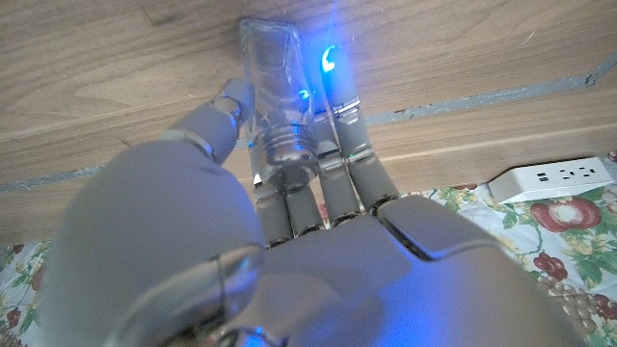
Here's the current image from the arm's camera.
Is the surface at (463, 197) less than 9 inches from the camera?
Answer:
No.
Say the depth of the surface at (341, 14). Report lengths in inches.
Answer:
Approximately 5.7 inches.
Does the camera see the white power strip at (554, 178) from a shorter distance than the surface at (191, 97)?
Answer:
No.
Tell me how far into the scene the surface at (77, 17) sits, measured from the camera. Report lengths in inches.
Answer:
The depth is 5.3 inches.
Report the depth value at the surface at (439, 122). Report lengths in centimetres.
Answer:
About 25.7 centimetres.
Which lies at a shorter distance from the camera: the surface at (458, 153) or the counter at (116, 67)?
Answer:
The counter at (116, 67), by the look of it.
